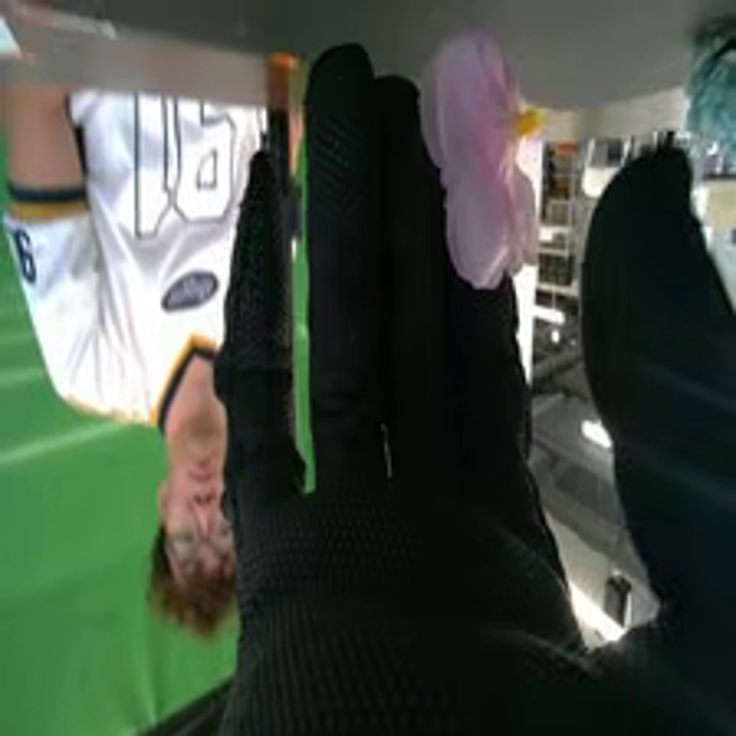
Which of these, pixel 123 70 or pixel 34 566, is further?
pixel 34 566

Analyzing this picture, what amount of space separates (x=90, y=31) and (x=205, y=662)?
1.527 metres

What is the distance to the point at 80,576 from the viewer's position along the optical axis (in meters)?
1.096

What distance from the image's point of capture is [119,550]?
115.3 centimetres

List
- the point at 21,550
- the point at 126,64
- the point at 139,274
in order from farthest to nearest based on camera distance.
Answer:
the point at 21,550 → the point at 139,274 → the point at 126,64

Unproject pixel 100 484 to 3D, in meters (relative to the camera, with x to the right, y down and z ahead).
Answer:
(-0.801, 0.198, 1.086)

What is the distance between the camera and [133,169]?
512 millimetres

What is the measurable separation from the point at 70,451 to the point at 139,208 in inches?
29.33

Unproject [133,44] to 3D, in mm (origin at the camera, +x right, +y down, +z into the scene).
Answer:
(-117, -89, 180)

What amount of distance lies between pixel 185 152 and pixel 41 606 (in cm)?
100.4

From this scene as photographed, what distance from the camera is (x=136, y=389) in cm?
60.2

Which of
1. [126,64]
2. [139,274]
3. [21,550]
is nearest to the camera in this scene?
[126,64]

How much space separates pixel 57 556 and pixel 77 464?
16.5cm

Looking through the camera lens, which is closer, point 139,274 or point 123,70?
point 123,70

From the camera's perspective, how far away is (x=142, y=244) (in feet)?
1.817

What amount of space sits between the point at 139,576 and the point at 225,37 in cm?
132.4

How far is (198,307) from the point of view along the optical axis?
2.131 ft

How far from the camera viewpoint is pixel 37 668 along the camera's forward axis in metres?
1.073

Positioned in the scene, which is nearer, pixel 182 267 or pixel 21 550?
pixel 182 267

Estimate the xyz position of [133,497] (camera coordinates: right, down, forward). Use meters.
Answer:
(-0.744, 0.233, 1.148)

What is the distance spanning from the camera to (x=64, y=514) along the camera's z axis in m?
1.041

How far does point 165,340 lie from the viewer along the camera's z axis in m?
0.629

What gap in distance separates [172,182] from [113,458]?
2.554 ft
